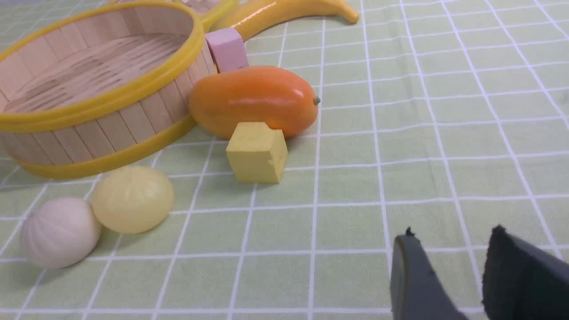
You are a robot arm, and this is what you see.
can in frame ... No
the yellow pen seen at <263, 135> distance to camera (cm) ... Not visible
